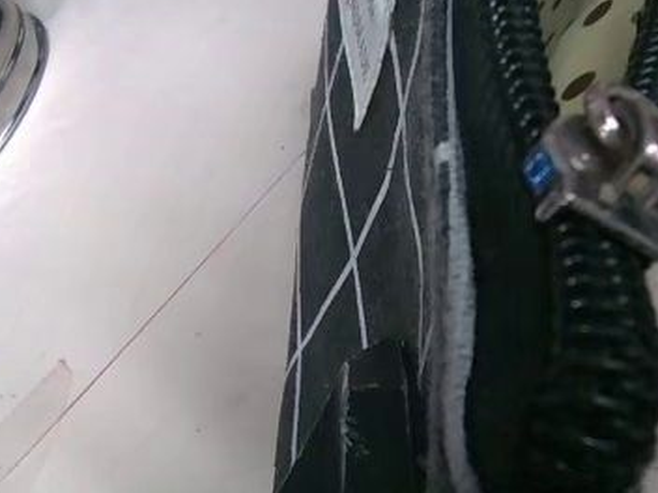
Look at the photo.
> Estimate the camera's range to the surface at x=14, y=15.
0.390 meters.
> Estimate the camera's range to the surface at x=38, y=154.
0.345 meters.
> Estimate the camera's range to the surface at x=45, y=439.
0.227 meters.
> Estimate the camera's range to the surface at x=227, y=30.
0.323 meters.
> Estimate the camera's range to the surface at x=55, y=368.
0.245 meters.
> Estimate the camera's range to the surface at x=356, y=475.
0.064 meters.
